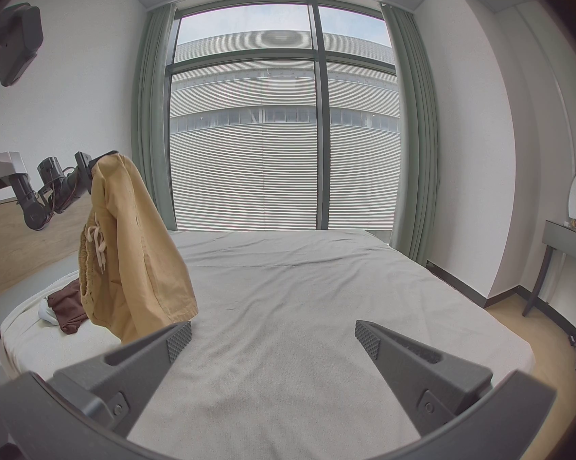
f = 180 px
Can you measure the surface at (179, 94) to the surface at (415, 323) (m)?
2.29m

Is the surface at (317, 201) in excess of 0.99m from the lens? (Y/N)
Y

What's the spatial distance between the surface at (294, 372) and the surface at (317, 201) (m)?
1.43m

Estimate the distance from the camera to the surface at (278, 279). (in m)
0.71m

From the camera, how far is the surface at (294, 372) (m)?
0.31m

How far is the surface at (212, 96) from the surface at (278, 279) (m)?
1.68m

